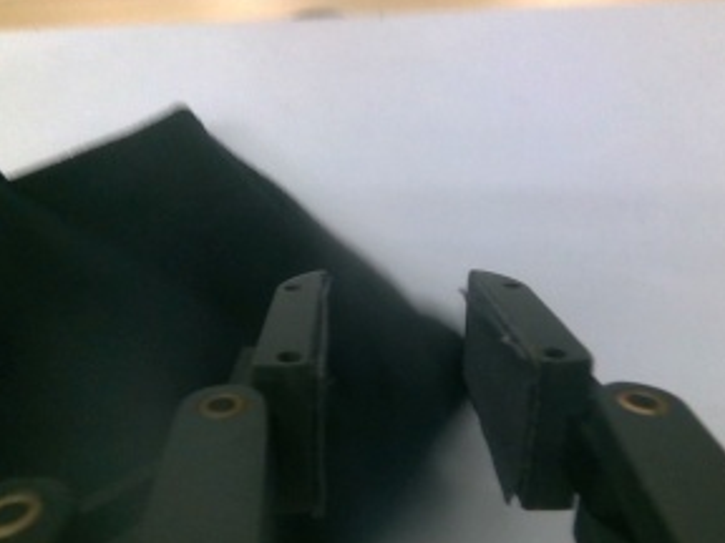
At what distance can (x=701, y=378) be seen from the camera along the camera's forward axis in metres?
0.14

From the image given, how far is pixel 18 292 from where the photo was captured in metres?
0.16

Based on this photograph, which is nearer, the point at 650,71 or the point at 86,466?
the point at 86,466

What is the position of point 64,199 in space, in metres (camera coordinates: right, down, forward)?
(-0.100, -0.024, 0.181)

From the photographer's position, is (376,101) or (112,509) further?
(376,101)

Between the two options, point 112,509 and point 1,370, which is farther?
point 1,370

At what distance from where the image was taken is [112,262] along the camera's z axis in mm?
167

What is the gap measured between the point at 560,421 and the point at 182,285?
122mm

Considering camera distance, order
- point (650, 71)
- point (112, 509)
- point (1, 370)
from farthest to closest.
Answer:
1. point (650, 71)
2. point (1, 370)
3. point (112, 509)

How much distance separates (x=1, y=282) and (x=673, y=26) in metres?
0.26

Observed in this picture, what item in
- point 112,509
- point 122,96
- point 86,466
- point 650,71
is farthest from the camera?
point 122,96

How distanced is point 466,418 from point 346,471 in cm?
3.3

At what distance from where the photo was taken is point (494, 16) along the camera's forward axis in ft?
0.81

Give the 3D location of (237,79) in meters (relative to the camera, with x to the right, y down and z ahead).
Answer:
(-0.056, -0.087, 0.246)

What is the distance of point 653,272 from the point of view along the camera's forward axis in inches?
6.25

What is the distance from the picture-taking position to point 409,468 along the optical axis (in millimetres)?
115

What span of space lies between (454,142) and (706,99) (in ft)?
0.29

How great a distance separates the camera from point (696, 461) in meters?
0.06

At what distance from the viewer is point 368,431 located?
0.370ft

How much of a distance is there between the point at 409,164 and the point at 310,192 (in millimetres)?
37

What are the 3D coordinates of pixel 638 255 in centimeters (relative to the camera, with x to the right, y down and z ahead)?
(8.1, -0.5, 16.3)

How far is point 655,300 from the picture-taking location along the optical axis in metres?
0.15

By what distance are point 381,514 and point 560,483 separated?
4.7 centimetres
